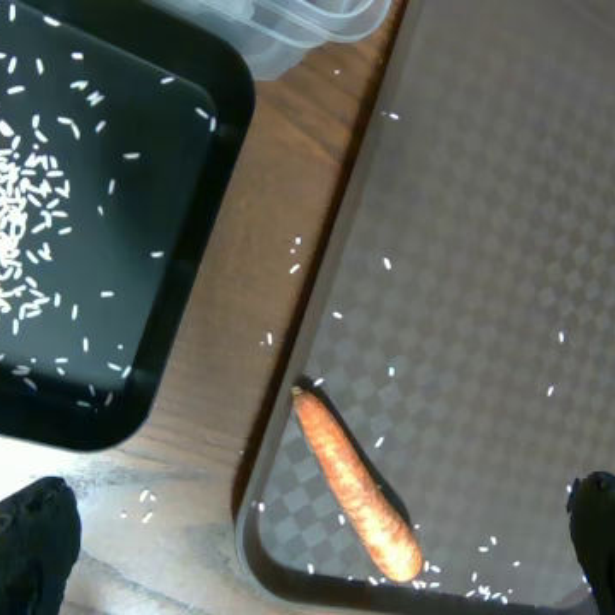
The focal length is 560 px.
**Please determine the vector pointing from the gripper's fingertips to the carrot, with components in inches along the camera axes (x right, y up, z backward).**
(1.3, -3.2, -8.0)

